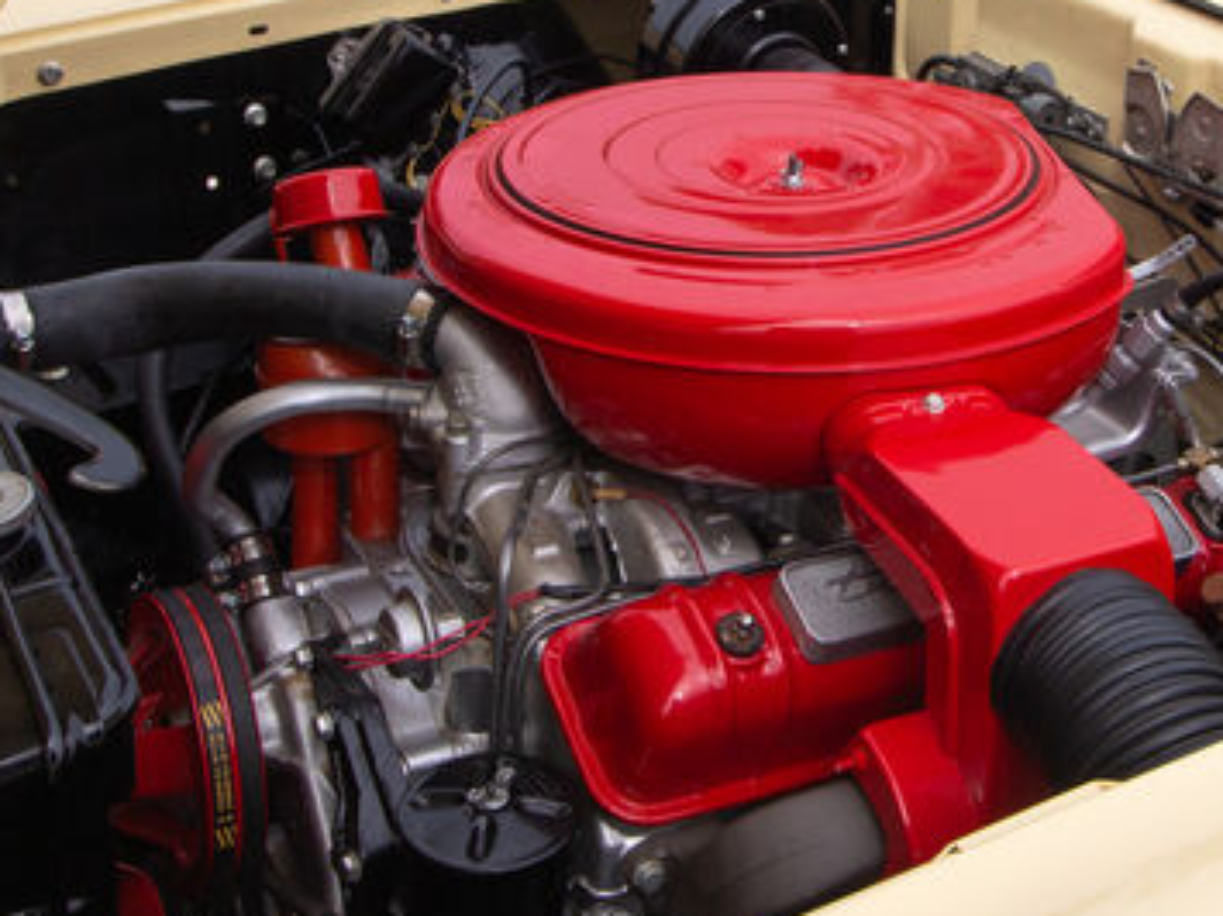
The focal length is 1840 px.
What is the distance between the round air filter housing seen at column 773, row 259 and the radiator hose seen at column 208, row 311, measured point to point? About 35.8 cm.
What depth does the camera see the round air filter housing seen at column 773, row 259 at? About 104.3 cm.
Depth-wise, the point at column 167, row 18 or the radiator hose seen at column 208, row 311: which comes first? The radiator hose seen at column 208, row 311.
The point at column 1086, row 5 vs the point at column 883, row 373: is the first one farther from the camera? (yes/no) Yes.
camera to the point at column 614, row 521 distance pls About 117.5 cm.
distance the point at column 1086, row 5 and the point at column 167, row 18 About 72.1 cm.
